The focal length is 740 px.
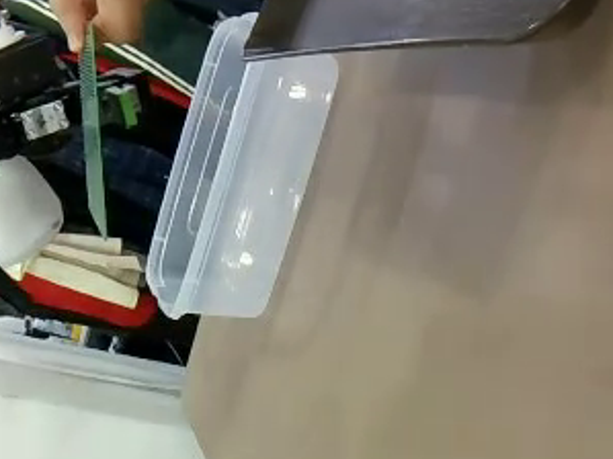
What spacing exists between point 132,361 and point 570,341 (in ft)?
6.85

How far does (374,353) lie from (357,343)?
0.03 metres

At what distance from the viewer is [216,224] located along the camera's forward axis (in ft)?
2.36

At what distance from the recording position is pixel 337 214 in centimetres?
69.2

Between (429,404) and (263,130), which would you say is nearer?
(429,404)

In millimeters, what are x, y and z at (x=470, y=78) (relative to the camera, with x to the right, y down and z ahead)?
(122, -113, 538)

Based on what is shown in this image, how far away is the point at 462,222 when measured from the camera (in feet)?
1.65

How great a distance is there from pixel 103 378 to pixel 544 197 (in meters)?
1.89

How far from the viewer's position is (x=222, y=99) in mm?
876

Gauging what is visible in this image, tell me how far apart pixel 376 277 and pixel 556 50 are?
0.23 meters

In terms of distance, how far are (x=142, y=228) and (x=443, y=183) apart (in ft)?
5.12

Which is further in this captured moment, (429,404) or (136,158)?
(136,158)

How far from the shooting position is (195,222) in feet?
2.95

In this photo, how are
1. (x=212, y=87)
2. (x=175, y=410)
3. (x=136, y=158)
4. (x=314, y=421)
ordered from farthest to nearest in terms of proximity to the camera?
(x=175, y=410)
(x=136, y=158)
(x=212, y=87)
(x=314, y=421)

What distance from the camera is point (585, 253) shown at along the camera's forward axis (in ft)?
1.26

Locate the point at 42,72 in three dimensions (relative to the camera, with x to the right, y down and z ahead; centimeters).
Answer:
(-18.8, -11.8, 50.8)

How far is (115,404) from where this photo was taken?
1.97m

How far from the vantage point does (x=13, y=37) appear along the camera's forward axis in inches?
20.51

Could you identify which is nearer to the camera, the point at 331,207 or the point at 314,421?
the point at 314,421

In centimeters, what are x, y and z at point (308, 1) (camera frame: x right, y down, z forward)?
(0.4, -18.4, 57.8)

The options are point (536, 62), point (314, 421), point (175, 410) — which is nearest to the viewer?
point (536, 62)

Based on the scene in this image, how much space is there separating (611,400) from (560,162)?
149 millimetres

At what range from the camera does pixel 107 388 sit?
205.4cm
